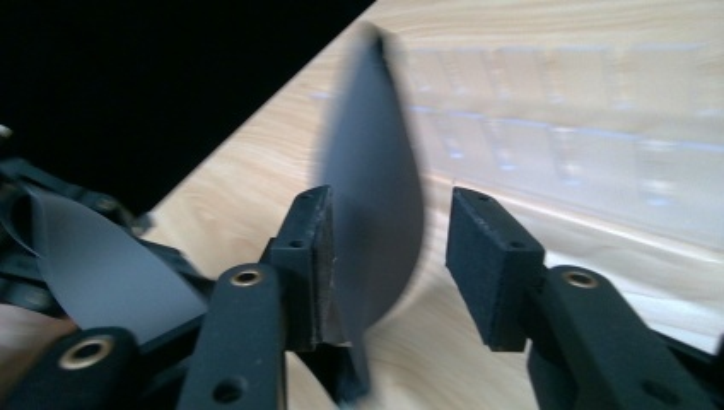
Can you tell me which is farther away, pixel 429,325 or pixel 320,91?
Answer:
pixel 320,91
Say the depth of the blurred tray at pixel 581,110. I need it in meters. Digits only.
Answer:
0.244
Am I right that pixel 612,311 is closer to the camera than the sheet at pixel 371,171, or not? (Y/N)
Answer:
Y
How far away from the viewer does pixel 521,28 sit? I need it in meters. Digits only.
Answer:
0.377
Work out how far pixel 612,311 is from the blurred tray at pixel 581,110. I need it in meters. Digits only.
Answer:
0.223
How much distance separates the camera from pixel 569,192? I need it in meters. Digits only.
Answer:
0.213
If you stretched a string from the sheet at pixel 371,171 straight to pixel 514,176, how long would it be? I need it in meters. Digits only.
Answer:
0.139
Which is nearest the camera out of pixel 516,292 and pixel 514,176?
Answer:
pixel 516,292
